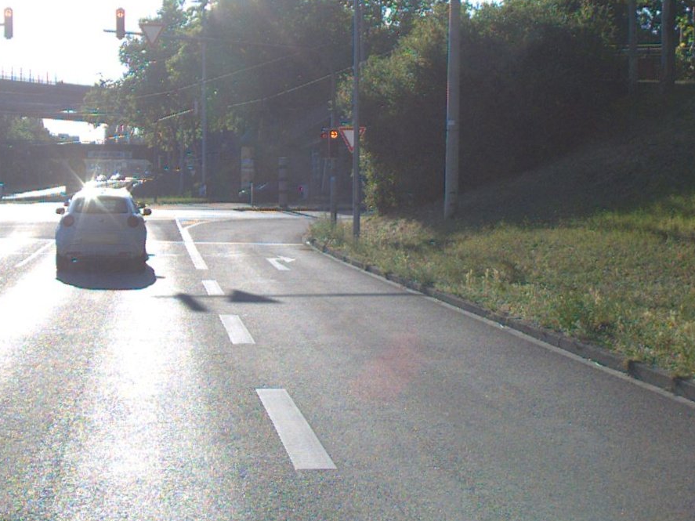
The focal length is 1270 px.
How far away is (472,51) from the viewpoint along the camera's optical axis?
3931cm

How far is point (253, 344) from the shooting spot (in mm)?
12865

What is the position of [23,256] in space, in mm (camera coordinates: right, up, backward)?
(-7003, 80, -27186)

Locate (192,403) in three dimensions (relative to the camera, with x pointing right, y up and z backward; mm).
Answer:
(-1156, -1013, -9434)

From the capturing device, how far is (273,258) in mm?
28356

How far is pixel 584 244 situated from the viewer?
2313 centimetres

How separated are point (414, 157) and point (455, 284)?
67.2ft

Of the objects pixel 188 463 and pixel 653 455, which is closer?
pixel 188 463

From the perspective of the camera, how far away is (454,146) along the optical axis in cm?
3373

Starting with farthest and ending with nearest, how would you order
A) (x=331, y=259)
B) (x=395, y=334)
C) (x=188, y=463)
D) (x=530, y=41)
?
(x=530, y=41)
(x=331, y=259)
(x=395, y=334)
(x=188, y=463)

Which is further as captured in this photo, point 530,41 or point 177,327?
point 530,41

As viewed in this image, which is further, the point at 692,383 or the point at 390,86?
the point at 390,86

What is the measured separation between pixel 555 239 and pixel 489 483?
18.0m

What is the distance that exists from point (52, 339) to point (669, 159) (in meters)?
20.7

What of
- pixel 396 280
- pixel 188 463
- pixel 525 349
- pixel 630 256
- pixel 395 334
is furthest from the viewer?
pixel 396 280

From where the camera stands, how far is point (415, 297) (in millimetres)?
19213

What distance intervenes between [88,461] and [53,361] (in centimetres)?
437

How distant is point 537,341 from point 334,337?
7.18 feet

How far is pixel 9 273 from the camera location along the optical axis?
22454 millimetres

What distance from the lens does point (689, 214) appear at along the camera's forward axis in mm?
23322

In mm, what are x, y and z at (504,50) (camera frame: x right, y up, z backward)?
(4885, 6200, -39211)

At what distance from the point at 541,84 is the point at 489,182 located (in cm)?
322

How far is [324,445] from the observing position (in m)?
7.93
